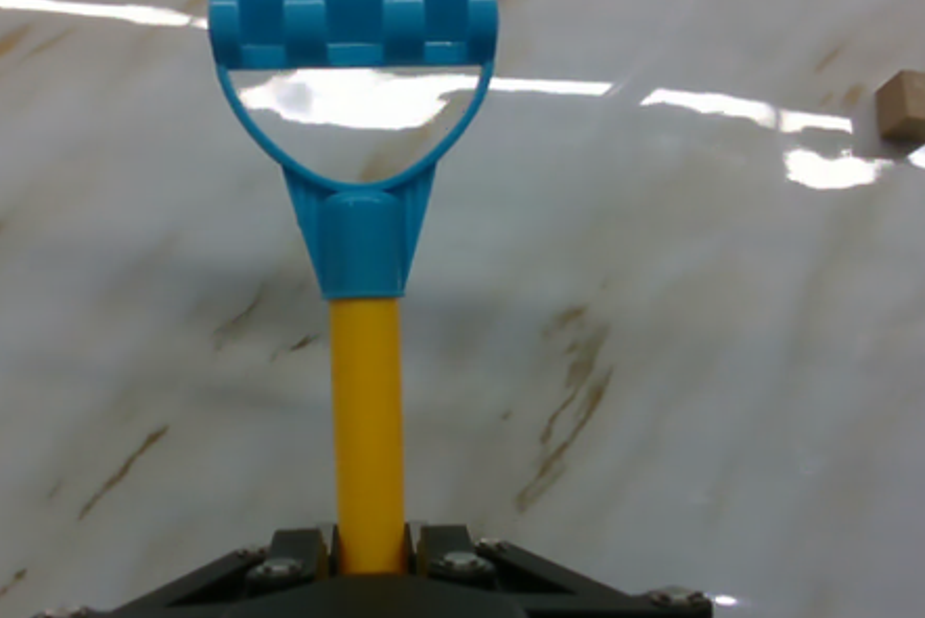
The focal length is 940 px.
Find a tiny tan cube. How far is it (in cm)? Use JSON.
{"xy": [917, 97], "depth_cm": 34.5}
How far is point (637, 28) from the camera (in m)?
0.366
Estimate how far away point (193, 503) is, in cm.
30.6
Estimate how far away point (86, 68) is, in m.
0.346
